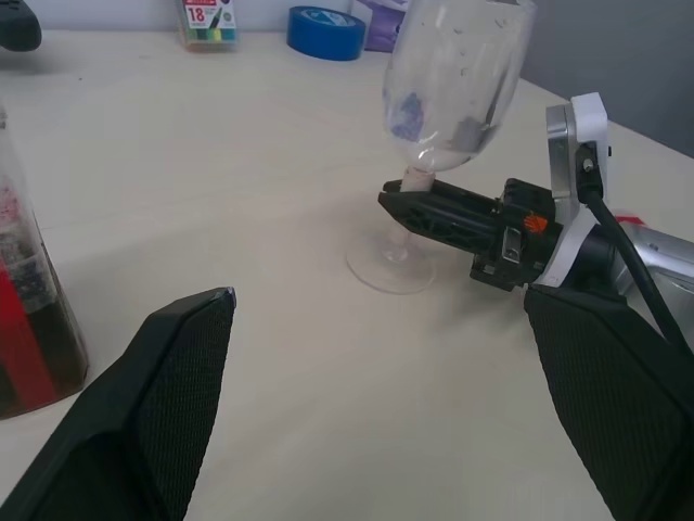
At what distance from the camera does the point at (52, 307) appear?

Approximately 6.7 in

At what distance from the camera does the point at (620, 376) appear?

Approximately 2.7 in

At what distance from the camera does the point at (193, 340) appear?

Approximately 3.1 in

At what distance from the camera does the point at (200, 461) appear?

Approximately 3.1 in

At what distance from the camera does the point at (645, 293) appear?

Approximately 7.3 in

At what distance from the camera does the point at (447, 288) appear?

Approximately 11.8 in

